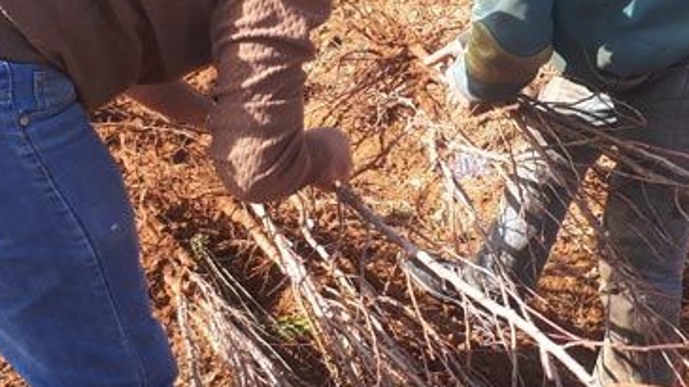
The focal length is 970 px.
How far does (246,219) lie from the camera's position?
8.35 ft

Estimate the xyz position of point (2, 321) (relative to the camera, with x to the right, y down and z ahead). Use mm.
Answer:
(-533, 198, 1542)

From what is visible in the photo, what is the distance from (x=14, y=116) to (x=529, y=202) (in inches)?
54.9

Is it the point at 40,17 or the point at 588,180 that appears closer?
the point at 40,17

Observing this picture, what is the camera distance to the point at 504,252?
250 centimetres

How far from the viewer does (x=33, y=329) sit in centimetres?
154

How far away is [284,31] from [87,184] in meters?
0.38

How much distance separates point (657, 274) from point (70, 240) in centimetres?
136

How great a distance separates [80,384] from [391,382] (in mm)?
715

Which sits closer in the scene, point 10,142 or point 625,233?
point 10,142

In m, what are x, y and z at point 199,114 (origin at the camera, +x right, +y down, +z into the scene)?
(-0.31, -0.17, 2.05)

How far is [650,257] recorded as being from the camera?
2214 millimetres

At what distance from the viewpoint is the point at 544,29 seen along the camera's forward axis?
1871mm

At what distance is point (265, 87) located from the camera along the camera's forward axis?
1433mm

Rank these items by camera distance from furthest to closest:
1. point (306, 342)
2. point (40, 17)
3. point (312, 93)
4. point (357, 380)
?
point (312, 93)
point (306, 342)
point (357, 380)
point (40, 17)

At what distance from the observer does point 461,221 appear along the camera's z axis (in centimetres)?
279

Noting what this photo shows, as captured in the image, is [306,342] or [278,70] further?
[306,342]

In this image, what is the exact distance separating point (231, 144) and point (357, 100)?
4.31ft

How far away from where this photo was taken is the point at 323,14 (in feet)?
4.72

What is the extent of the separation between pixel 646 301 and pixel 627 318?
75 millimetres

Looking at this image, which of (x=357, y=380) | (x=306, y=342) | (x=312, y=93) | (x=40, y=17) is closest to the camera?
(x=40, y=17)

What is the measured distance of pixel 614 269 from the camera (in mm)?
2208

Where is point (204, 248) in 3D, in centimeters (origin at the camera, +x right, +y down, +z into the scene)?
(-38, 15, 267)
